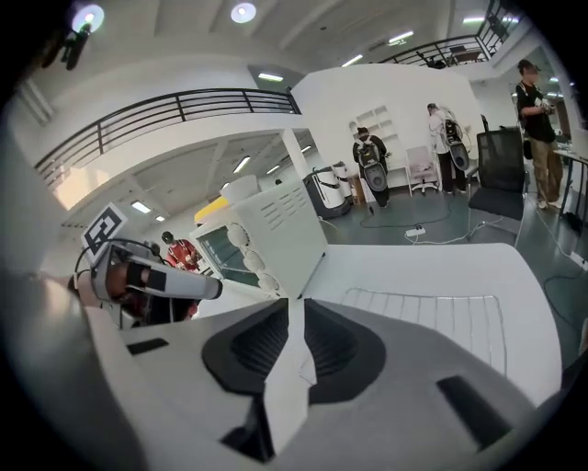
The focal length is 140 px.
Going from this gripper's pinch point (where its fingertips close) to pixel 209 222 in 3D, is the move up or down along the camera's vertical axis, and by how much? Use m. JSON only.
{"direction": "up", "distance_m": 0.076}

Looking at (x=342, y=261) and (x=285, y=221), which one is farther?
(x=342, y=261)

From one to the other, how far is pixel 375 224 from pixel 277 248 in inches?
84.31

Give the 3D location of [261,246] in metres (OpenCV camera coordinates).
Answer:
(-0.064, 0.029, 0.264)

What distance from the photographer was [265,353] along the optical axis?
7.5cm

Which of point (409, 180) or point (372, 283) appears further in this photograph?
point (409, 180)

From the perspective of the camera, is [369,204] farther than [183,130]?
Yes

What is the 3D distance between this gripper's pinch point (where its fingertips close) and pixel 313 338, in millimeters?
41

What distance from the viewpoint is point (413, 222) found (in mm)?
1552

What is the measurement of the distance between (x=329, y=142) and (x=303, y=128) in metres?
0.877

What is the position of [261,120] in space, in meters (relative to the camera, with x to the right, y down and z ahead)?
(-0.731, -2.455, 2.539)

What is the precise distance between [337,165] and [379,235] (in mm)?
2117

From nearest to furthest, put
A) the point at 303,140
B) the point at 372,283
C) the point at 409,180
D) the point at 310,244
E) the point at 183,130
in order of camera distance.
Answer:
1. the point at 372,283
2. the point at 310,244
3. the point at 183,130
4. the point at 409,180
5. the point at 303,140

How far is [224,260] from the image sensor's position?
566 millimetres

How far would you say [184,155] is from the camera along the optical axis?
2240 mm

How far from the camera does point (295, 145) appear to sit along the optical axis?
10.354ft

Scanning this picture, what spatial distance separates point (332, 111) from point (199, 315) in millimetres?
4148

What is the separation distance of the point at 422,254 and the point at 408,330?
0.351 metres

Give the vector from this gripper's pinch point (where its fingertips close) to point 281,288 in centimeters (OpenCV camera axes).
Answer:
(-2.1, 7.3, 18.6)

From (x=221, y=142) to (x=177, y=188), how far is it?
2.236 metres

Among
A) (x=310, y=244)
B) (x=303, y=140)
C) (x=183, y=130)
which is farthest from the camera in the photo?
(x=303, y=140)

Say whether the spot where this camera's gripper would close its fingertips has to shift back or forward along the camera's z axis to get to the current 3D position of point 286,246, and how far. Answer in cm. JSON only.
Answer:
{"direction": "forward", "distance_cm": 21.2}

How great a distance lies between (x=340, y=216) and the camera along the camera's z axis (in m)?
2.869

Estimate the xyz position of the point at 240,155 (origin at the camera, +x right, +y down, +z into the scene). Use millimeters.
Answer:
(-1659, -2320, 3768)

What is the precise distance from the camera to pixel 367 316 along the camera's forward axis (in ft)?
0.225

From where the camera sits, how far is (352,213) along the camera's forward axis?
2.734 meters

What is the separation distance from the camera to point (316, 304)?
0.095m
